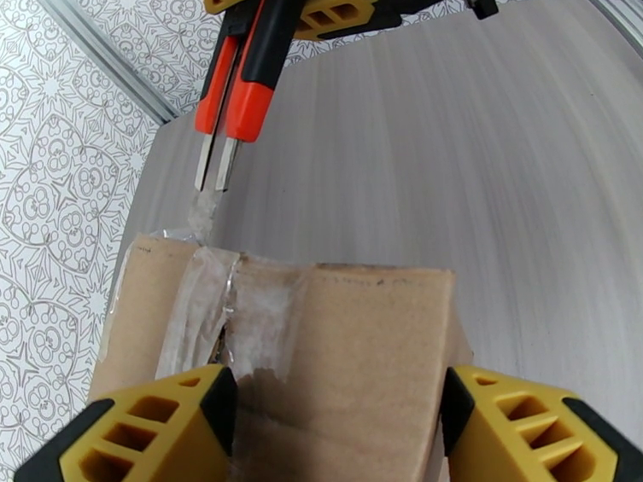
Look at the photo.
Compared with the jaws, the red-handled box cutter is further to the left in the image.
Gripper direction (vertical, image) to get closer to the red-handled box cutter: up.
In image terms, the vertical direction the brown cardboard box at (351,412) must move to reach the red-handled box cutter is up.
